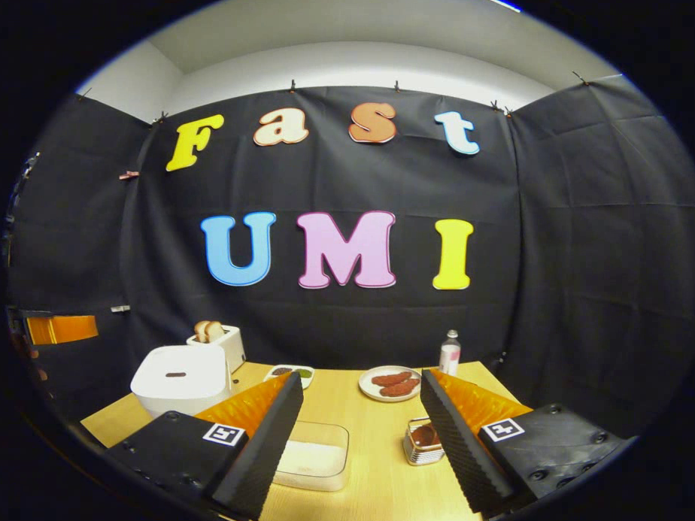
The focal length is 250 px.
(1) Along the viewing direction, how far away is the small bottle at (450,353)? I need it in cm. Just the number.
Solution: 63
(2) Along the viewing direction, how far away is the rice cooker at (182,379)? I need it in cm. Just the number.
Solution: 38
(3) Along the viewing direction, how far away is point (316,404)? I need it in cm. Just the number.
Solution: 56
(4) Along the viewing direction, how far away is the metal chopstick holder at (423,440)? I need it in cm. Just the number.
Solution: 31
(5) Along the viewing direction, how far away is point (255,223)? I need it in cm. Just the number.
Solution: 86
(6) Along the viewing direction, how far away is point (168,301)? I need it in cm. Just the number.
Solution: 83
